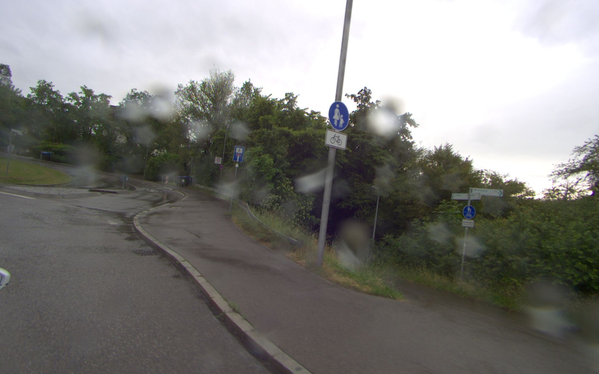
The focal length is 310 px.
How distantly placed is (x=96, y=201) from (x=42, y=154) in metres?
58.8

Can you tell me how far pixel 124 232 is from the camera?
8.31 m

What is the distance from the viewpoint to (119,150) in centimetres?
6314

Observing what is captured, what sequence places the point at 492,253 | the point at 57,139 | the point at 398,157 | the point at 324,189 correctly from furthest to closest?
the point at 57,139, the point at 324,189, the point at 398,157, the point at 492,253

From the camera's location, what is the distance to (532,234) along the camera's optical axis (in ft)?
31.7

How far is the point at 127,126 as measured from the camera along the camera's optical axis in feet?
176

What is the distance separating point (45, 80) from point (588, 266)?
8394 centimetres

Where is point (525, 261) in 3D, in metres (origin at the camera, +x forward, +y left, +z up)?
(8.24, -6.08, -1.93)

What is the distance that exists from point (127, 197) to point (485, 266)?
19047mm

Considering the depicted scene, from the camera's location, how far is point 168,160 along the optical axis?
47.4 meters

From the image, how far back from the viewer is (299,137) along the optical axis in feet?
51.8

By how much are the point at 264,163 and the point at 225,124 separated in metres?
24.3

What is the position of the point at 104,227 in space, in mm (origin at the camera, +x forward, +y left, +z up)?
(8700, 5472, -1101)

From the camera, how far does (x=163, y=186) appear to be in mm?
38337

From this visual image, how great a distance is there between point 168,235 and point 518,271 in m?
9.41

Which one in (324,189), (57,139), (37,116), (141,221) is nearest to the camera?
(141,221)

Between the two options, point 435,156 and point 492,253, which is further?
point 435,156

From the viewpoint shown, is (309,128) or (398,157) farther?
(398,157)

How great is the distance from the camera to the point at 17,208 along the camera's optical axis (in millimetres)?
9507

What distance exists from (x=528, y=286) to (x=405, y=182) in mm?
8778

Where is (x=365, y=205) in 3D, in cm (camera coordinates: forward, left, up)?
(1766, -376, -101)

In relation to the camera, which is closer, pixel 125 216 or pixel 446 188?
pixel 125 216

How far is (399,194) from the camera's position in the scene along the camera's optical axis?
50.2 feet
